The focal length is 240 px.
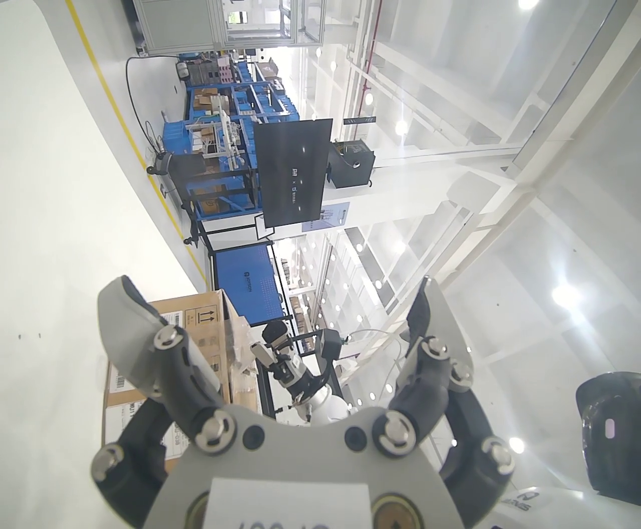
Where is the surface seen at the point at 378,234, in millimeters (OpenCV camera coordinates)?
(1667, -800, 5530)

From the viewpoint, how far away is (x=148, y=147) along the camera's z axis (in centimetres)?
231.4

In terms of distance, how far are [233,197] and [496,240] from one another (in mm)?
5025

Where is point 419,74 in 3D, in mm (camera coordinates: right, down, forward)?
(2065, -3530, 4144)

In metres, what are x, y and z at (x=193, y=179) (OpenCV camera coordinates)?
(-1.292, -1.023, 2.709)

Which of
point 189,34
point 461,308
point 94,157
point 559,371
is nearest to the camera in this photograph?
point 94,157

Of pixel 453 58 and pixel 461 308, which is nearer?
pixel 453 58

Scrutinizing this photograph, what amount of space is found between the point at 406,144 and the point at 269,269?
364.9 centimetres

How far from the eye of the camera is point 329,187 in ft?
13.165

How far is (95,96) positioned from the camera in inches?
58.25

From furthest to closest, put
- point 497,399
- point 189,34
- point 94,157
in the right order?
point 497,399, point 189,34, point 94,157

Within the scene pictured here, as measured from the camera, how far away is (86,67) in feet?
4.558

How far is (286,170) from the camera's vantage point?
274.1 centimetres

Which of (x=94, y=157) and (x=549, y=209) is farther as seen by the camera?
(x=549, y=209)

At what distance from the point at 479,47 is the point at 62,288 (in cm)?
568.2

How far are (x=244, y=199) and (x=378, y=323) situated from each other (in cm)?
433.1

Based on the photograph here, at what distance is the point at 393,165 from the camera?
4.164 meters

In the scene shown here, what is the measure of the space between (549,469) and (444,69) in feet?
22.655

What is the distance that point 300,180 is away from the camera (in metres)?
2.921

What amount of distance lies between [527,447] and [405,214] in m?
4.533

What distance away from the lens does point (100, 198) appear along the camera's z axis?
35.5 cm

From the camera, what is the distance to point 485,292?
4.624 metres
